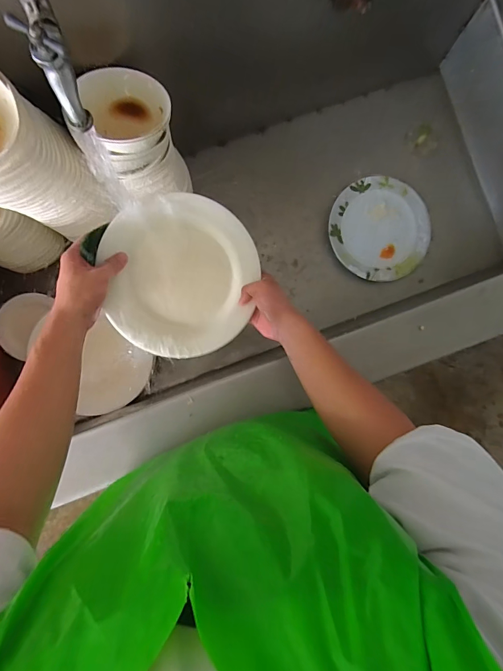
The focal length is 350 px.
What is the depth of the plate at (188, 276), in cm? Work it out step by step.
Opposite edges: (177, 193), (177, 359)
Real span ≈ 25.0 cm
Span in the image = 359 - 193 = 166 px
Depth = focal length * real span / span in the image = 350 * 25.0 / 166 = 52.7 cm
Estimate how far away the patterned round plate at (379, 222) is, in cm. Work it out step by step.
Opposite edges: (379, 175), (379, 282)
Real span ≈ 24.4 cm
Span in the image = 282 - 175 = 107 px
Depth = focal length * real span / span in the image = 350 * 24.4 / 107 = 79.8 cm
